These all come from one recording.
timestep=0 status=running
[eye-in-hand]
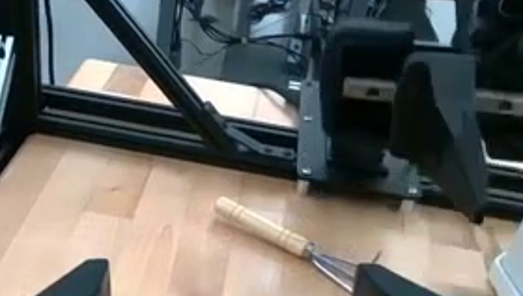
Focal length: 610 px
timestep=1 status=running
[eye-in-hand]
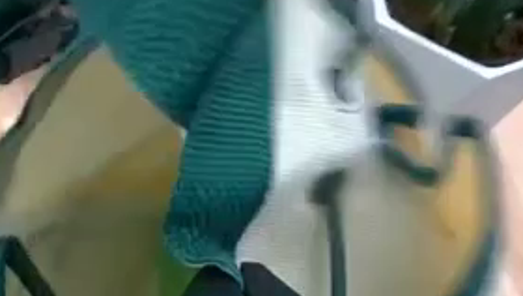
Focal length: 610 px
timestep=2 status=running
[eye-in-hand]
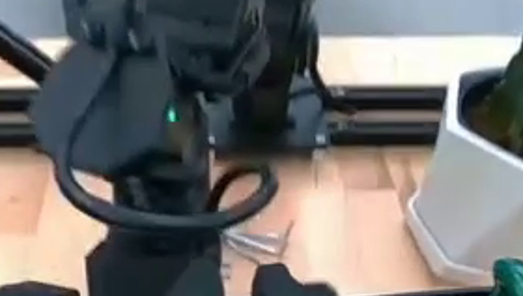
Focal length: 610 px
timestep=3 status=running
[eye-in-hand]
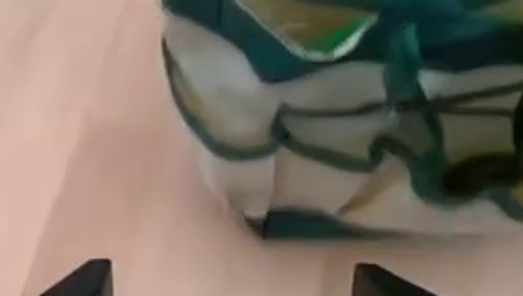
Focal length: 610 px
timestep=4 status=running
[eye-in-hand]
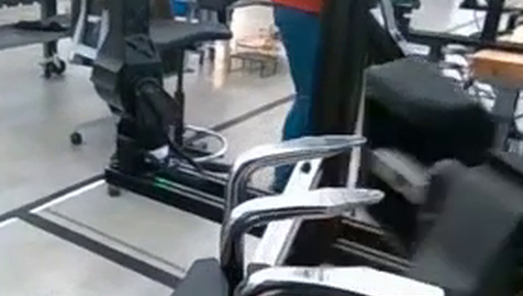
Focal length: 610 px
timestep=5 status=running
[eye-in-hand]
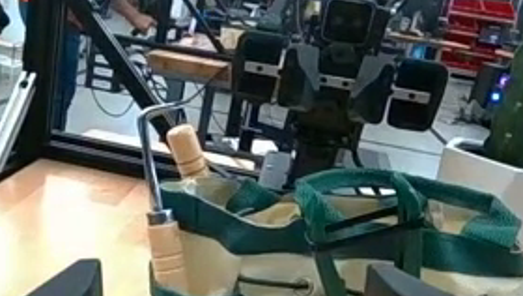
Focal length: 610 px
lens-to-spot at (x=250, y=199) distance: 34.8cm.
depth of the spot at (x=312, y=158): 71.5cm.
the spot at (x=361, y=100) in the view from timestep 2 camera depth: 64.8cm.
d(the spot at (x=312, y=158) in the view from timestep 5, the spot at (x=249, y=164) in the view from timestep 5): 18.5cm.
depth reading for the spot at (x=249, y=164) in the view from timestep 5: 88.3cm.
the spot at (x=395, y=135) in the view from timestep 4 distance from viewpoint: 20.9cm.
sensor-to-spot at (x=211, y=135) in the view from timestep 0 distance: 62.9cm.
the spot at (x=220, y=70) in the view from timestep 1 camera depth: 11.6cm.
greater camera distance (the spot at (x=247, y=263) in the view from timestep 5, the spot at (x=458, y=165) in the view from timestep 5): The spot at (x=458, y=165) in the view from timestep 5.
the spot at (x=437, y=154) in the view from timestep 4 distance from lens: 19.9cm.
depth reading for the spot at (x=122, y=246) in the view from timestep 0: 51.8cm.
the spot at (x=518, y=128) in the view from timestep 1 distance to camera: 56.0cm.
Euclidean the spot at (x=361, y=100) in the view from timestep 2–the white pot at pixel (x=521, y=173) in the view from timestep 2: 24.8cm.
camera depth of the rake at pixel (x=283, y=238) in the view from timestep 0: 55.1cm.
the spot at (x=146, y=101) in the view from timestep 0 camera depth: 68.1cm.
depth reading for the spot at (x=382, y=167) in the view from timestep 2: 60.8cm.
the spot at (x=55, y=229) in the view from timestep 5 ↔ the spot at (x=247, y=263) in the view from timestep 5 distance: 32.7cm.
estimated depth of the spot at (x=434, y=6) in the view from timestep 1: 40.8cm.
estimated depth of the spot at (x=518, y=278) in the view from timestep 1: 47.5cm.
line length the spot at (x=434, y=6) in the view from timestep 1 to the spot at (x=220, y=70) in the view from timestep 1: 32.2cm.
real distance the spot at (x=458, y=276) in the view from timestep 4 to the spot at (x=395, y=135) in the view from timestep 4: 5.8cm.
